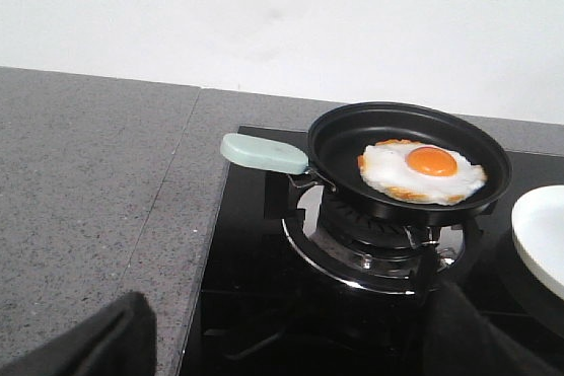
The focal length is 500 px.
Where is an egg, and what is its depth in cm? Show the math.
Position in the image: (410, 171)
Endpoints: (358, 163), (484, 184)
Size in the image = sqrt((484 - 358)^2 + (184 - 163)^2) = 128 px
Actual size ≈ 10.3 cm
Depth = focal length * actual size / size in the image = 500 * 10.3 / 128 = 40.2 cm
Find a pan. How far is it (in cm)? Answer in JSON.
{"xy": [340, 134], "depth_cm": 44.5}
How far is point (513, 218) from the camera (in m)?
0.457
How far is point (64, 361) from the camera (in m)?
0.077
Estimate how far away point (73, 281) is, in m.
0.378
